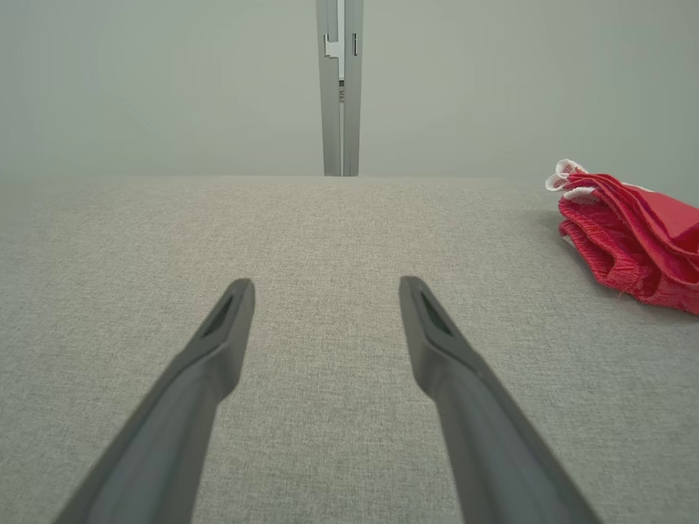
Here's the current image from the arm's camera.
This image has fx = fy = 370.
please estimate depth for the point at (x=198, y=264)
30.2cm
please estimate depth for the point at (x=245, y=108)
71.4cm
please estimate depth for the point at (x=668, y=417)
21.2cm
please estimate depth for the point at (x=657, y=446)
19.9cm
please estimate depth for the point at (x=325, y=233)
34.3cm
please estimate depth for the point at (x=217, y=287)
28.0cm
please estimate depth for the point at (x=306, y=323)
25.3cm
